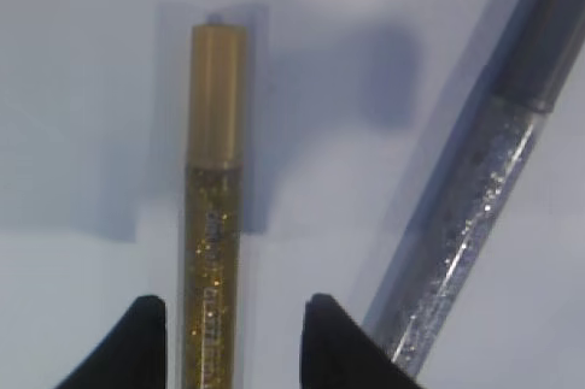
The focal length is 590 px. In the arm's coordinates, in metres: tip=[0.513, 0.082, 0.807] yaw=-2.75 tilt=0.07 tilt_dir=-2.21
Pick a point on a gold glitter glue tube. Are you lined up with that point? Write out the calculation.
Gold glitter glue tube: pixel (212, 273)
Where the gripper would land: (228, 271)
Gap right in the image ≈ -0.004 m
Gap up in the image ≈ 0.001 m
Image right, in the arm's axes = (cos(yaw), sin(yaw)) = (cos(-2.75), sin(-2.75)) = (-0.924, -0.382)
Image up, in the arm's axes = (-sin(yaw), cos(yaw)) = (0.382, -0.924)
Move = gap right × image right + gap up × image up = -0.004 × (-0.924, -0.382) + 0.001 × (0.382, -0.924) = (0.004, 0.001) m
Target = tip + move = (0.513, 0.082) + (0.004, 0.001) = (0.517, 0.083) m
Distance to move = √(0.004² + 0.001²) = 0.004 m
Lined up (within 0.02 m)? 0.004 < 0.02, so yes
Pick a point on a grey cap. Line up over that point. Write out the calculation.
Grey cap: pixel (553, 37)
Where the gripper would land: (228, 271)
Gap right in the image ≈ 0.074 m
Gap up in the image ≈ 0.056 m
Image right, in the arm's axes = (cos(yaw), sin(yaw)) = (cos(-2.75), sin(-2.75)) = (-0.924, -0.382)
Image up, in the arm's axes = (-sin(yaw), cos(yaw)) = (0.382, -0.924)
Move = gap right × image right + gap up × image up = 0.074 × (-0.924, -0.382) + 0.056 × (0.382, -0.924) = (-0.047, -0.080) m
Target = tip + move = (0.513, 0.082) + (-0.047, -0.080) = (0.466, 0.002) m
Distance to move = √((-0.047)² + (-0.080)²) = 0.093 m
Lined up before the move (within 0.02 m)? 0.093 ≥ 0.02, so no
